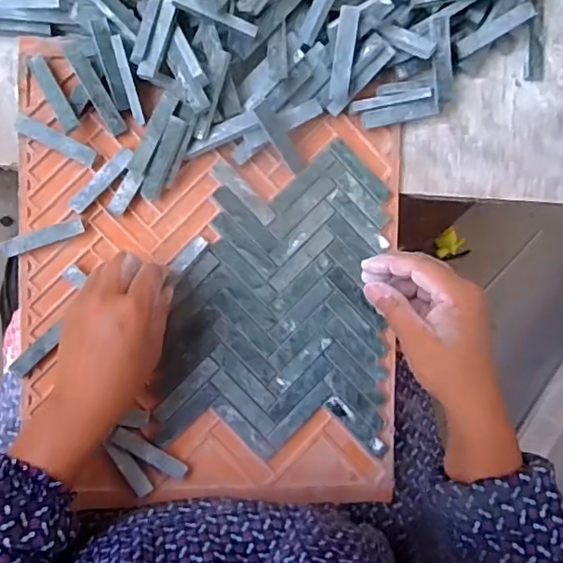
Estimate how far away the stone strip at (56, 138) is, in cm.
43.2
